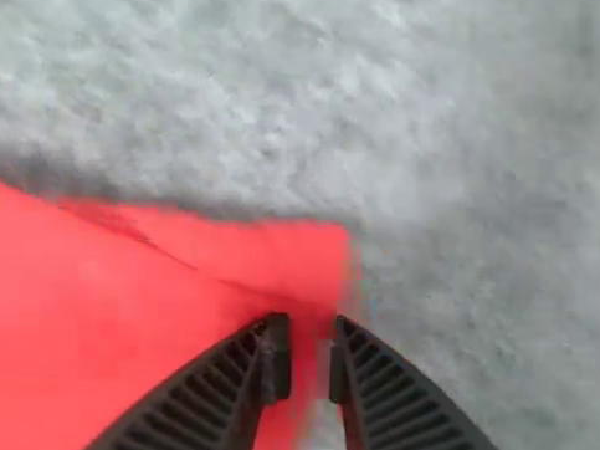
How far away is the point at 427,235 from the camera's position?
0.432 ft

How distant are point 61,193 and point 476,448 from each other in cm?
9.3

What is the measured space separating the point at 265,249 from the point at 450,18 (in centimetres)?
6.8

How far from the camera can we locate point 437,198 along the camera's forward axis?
131 millimetres

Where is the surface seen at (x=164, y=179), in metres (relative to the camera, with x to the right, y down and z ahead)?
(-0.029, -0.010, 0.122)

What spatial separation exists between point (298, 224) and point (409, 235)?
1.05 inches

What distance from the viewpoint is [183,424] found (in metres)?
0.095

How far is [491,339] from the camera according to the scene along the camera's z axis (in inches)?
5.36

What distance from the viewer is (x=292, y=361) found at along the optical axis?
0.127 m

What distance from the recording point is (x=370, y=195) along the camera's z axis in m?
0.129

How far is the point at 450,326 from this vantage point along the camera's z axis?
0.441 ft

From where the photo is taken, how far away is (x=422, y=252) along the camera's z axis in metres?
0.132

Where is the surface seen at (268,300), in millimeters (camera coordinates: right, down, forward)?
(-7, 17, 125)

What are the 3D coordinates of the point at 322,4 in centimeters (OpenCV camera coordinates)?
(0.5, -4.8, 12.4)

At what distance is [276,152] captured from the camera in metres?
0.125

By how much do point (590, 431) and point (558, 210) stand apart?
59 mm

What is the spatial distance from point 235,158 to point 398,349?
59 mm
